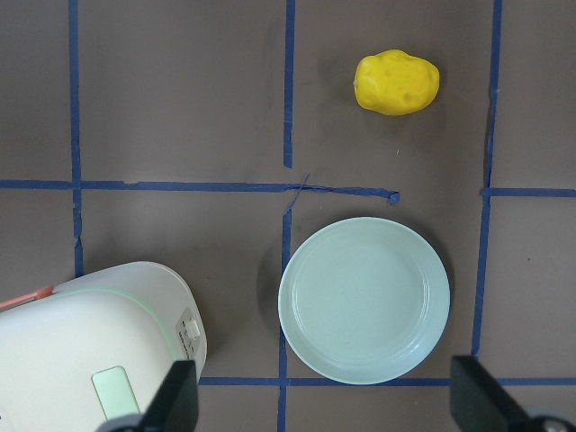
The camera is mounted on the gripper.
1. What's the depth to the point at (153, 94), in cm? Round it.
About 47 cm.
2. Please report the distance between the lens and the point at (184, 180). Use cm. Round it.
About 48 cm.
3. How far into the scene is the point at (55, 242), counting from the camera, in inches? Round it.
About 19 in.
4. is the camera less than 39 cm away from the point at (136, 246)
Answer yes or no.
No.
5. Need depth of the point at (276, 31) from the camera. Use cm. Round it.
About 47 cm.
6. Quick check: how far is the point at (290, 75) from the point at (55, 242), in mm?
About 337 mm.
